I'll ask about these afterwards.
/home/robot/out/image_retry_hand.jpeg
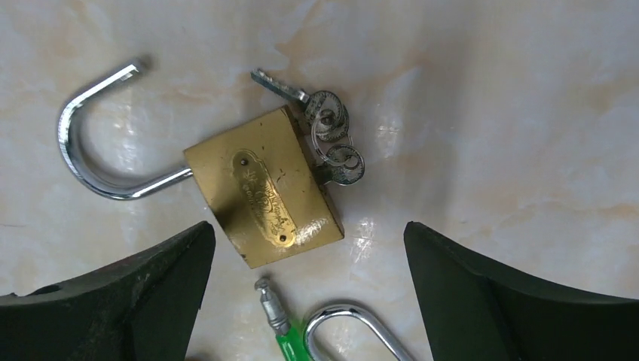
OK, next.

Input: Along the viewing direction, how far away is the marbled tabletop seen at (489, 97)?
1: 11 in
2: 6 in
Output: 2
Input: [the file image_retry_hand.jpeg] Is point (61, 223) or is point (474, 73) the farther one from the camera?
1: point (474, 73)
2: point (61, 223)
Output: 2
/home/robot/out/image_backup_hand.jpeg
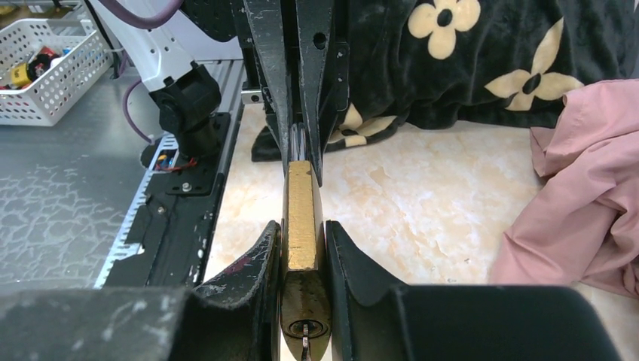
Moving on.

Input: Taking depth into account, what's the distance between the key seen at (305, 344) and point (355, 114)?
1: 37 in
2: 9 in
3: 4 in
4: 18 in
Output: 4
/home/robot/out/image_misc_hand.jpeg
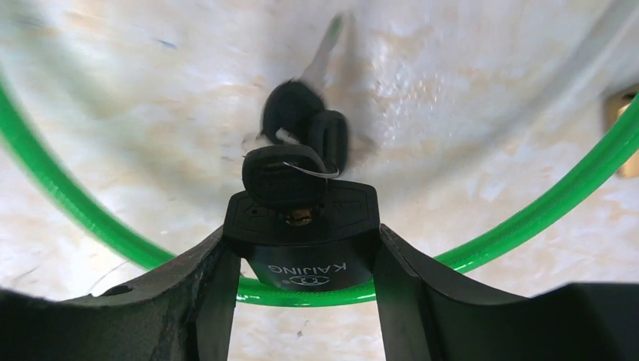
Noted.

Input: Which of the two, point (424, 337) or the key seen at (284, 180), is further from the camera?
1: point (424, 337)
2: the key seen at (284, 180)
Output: 2
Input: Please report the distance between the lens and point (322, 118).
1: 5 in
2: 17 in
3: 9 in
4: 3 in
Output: 1
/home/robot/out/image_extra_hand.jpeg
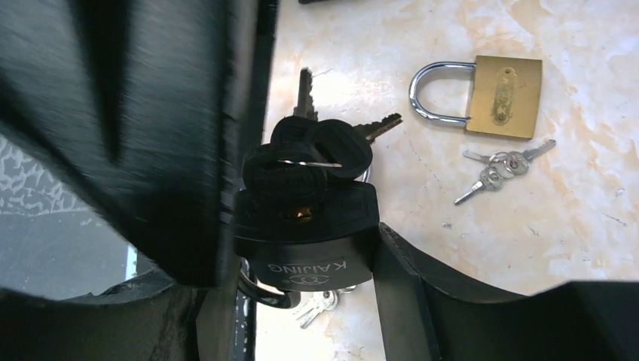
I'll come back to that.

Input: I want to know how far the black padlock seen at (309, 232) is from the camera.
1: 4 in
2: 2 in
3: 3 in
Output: 1
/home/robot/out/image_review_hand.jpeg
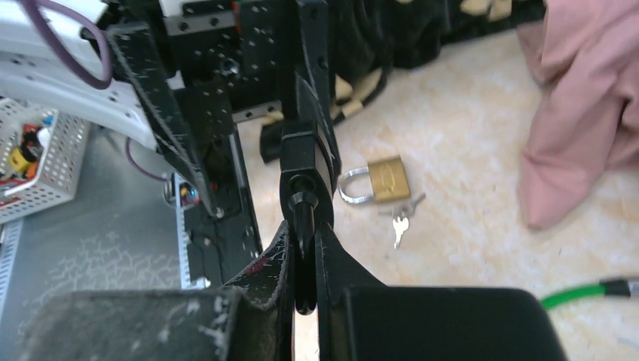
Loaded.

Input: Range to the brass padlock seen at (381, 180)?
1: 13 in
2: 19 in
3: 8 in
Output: 2
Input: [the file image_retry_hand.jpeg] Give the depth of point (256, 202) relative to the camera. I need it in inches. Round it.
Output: 6 in
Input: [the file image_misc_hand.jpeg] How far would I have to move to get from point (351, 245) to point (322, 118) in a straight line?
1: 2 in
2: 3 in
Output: 1
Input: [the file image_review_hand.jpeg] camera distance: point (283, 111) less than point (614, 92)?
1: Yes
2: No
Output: 1
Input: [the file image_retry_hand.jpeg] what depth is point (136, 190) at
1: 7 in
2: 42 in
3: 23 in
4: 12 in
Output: 1
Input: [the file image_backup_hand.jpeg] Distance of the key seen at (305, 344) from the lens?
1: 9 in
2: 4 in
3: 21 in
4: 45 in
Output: 2
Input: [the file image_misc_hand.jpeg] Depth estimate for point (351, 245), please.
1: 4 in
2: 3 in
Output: 1
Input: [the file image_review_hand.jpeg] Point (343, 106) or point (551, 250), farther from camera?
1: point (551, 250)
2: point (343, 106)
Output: 2
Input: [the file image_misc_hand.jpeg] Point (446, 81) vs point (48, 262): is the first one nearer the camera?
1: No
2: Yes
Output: 2
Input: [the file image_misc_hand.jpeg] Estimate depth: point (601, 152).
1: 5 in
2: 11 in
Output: 1
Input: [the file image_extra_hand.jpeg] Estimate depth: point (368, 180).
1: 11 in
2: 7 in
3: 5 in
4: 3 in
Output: 1
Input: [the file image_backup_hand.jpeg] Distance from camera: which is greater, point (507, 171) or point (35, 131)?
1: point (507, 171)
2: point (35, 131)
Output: 2
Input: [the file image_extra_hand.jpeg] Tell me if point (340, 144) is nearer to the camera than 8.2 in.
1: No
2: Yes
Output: 2
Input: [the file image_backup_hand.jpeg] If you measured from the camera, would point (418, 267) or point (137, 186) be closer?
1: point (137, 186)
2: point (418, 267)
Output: 2
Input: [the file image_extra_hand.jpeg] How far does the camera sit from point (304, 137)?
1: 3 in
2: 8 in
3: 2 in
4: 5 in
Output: 4
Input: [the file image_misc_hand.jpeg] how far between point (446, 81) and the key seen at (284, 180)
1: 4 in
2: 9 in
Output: 1
